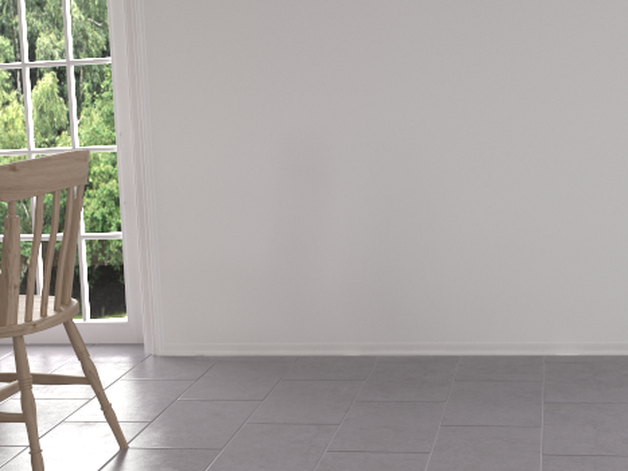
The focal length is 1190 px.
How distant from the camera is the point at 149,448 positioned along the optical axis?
3.57 m

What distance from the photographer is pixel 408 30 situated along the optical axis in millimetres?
4344

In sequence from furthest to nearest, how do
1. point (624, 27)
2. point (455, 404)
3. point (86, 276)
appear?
point (86, 276), point (624, 27), point (455, 404)

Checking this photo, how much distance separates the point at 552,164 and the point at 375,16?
0.84 metres

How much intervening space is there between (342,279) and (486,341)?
580 mm

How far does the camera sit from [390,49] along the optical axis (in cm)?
437

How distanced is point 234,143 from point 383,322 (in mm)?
881

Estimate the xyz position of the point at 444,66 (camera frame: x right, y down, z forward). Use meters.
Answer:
(0.48, -0.62, 4.34)

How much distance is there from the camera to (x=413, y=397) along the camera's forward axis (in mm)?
3960

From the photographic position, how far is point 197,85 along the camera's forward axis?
4532 mm

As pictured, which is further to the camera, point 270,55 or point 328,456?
point 270,55

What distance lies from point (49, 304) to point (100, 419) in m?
0.60

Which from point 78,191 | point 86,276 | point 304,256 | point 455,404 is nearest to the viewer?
point 78,191

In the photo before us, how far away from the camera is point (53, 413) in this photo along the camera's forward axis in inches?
157

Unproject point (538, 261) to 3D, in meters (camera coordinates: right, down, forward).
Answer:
(0.82, 0.09, 4.38)

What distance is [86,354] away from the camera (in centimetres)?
349

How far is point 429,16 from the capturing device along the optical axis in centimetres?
432

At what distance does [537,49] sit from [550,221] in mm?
625

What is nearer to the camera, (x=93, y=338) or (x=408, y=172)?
(x=408, y=172)

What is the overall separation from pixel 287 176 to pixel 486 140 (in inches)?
29.9

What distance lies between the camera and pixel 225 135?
14.9 feet

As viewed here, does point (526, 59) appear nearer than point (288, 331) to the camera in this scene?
Yes

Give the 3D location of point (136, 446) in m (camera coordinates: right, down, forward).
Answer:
(-0.53, 0.62, 3.60)
